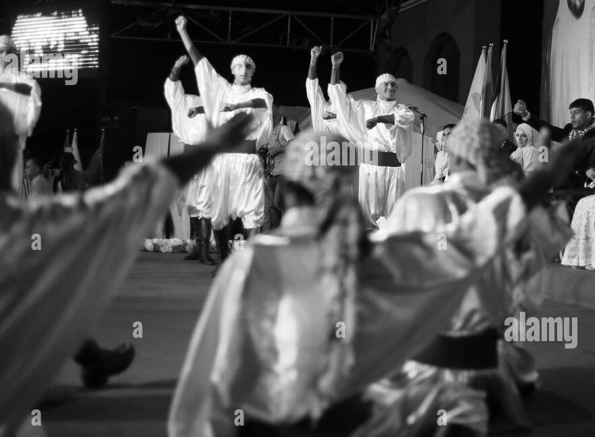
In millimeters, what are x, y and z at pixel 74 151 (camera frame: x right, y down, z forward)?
(-3602, -1084, 14317)

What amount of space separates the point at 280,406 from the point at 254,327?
0.23 m

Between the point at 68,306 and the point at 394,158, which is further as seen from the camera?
the point at 394,158

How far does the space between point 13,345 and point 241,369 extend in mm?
599

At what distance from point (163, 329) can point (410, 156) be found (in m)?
7.27

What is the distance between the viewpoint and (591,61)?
10236mm

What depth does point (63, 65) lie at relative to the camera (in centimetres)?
1338

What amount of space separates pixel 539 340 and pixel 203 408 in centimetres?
330

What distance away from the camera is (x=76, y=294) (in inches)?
94.4

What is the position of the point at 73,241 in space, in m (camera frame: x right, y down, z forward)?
(-0.59, 0.06, 2.34)

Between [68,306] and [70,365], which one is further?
[70,365]

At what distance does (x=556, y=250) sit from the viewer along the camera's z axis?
3570mm

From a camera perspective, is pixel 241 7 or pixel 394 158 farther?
pixel 241 7

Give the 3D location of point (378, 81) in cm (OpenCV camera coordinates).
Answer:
(86, -146, 923)

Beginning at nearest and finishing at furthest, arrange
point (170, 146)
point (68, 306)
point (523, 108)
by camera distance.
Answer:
1. point (68, 306)
2. point (523, 108)
3. point (170, 146)

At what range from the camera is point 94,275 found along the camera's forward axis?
7.90 ft

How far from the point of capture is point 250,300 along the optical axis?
2406mm

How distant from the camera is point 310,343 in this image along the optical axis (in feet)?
7.90

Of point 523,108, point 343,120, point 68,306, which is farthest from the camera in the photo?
point 343,120

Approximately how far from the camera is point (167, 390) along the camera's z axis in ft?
12.7

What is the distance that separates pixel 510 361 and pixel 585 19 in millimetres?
7712

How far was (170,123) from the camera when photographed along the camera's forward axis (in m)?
12.3

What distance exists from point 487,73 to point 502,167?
27.9 feet
